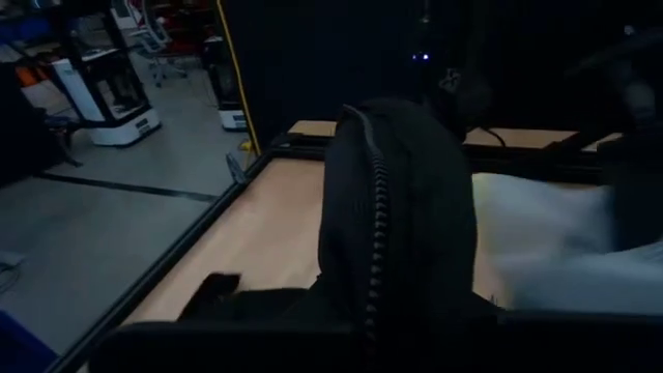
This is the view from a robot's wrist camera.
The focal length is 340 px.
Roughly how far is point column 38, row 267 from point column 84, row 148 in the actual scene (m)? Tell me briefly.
Estimated: 1.91 meters.
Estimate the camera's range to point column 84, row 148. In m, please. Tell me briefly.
Approximately 3.50 meters.
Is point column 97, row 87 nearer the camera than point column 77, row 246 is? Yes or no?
no
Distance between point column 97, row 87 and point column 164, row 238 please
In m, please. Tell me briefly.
1.98 meters
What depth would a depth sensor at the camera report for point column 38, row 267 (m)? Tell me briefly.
2.04 meters or so.
